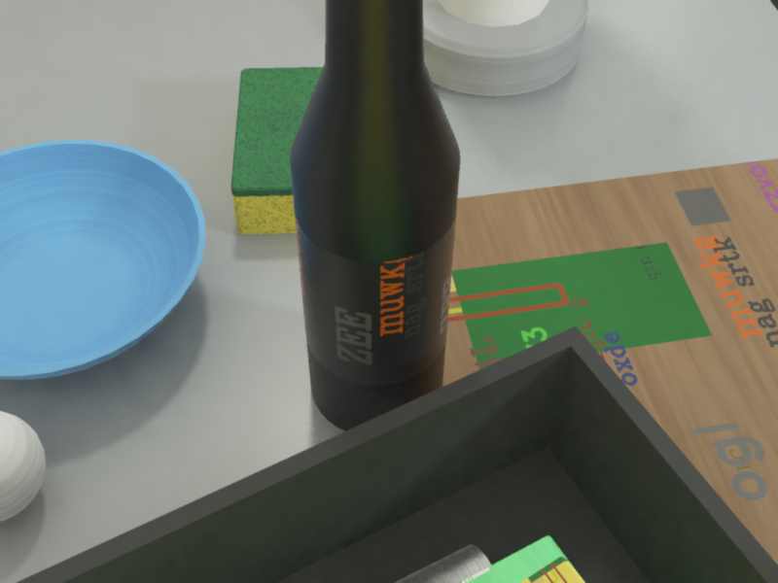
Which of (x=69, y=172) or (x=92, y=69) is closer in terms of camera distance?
(x=69, y=172)

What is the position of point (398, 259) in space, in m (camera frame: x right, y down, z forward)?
(0.003, -0.011, 0.359)

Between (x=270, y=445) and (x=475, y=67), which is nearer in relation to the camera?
(x=270, y=445)

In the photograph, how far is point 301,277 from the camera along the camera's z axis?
395 millimetres

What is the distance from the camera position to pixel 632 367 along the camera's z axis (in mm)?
471

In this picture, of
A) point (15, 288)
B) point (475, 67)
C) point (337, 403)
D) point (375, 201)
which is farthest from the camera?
point (475, 67)

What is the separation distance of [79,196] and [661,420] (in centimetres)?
30.6

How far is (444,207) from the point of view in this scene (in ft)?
1.163

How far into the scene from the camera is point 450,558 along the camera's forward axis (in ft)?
1.255

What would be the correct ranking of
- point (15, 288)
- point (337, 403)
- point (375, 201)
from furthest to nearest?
point (15, 288) > point (337, 403) > point (375, 201)

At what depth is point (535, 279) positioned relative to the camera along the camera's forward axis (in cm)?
50.5

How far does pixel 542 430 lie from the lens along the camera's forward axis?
1.396 ft

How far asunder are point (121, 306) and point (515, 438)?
20.1 cm

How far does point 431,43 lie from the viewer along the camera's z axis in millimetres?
580

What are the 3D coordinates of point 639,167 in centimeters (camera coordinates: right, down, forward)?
(13.7, -6.8, 56.0)

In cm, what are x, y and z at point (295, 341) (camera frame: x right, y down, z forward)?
(-4.4, 2.4, 48.2)

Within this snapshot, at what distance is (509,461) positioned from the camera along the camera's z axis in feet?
1.411

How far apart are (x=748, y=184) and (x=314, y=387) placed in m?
0.267

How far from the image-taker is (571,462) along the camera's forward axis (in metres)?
0.424

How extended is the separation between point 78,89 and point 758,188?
388mm

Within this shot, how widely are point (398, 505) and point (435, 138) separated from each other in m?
0.153

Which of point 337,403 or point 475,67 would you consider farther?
point 475,67

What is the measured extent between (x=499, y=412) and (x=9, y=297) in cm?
25.0
